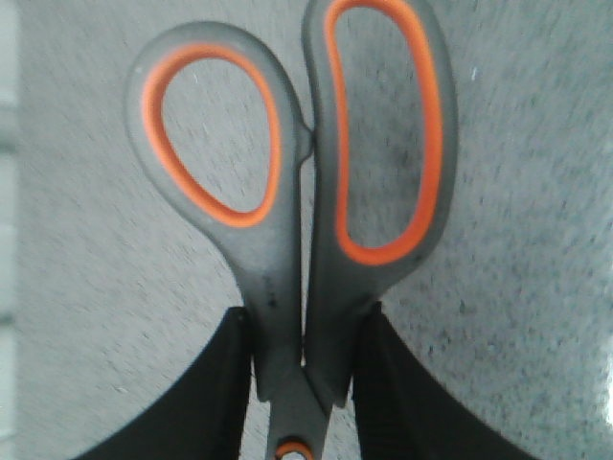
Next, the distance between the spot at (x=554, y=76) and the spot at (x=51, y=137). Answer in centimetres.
38.6 cm
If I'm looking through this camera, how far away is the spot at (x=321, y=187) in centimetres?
10.6 cm
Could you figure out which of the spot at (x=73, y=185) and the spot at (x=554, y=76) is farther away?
The spot at (x=73, y=185)
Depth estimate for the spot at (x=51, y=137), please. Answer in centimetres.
41.2 cm
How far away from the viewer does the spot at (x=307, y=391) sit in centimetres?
11.3 cm
